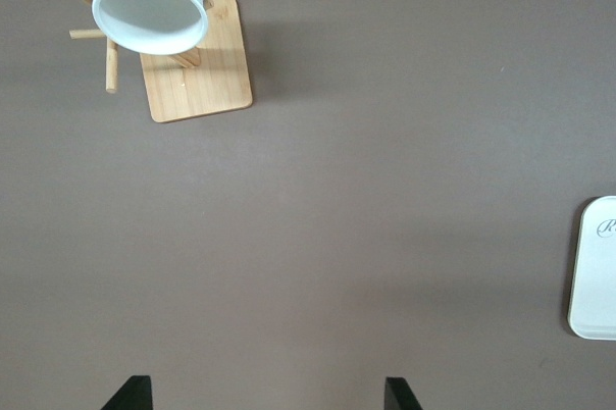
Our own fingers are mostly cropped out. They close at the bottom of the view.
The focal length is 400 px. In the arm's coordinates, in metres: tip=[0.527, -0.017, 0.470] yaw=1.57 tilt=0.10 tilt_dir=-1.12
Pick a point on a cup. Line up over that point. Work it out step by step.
Cup: at (145, 26)
Where the gripper would land: (313, 248)
Offset right in the image ≈ -0.149 m
Offset up in the image ≈ 0.249 m
Image right, in the arm's axes = (cos(yaw), sin(yaw)) = (cos(1.57), sin(1.57)) = (0.001, 1.000)
Image up, in the arm's axes = (-sin(yaw), cos(yaw)) = (-1.000, 0.001)
Move = offset right * image right + offset up * image up = -0.149 * (0.001, 1.000) + 0.249 * (-1.000, 0.001) = (-0.249, -0.149) m
Goal = tip + move = (0.527, -0.017) + (-0.249, -0.149) = (0.278, -0.166) m
Length of the move = sqrt((-0.249)^2 + (-0.149)^2) = 0.290 m
Lined up to begin with (within 0.02 m)? 0.290 >= 0.02, so no
